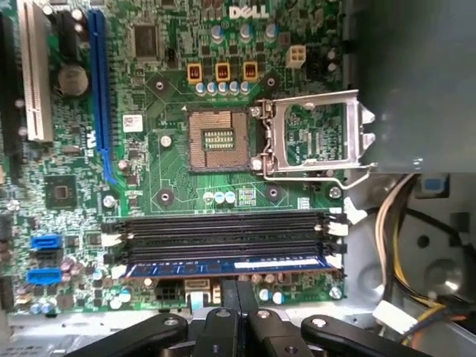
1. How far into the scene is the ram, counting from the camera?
around 21.4 cm
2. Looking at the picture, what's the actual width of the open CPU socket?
around 4.0 cm
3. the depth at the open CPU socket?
around 22.3 cm
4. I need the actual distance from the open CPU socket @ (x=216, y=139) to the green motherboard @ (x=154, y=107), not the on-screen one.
around 4.7 cm
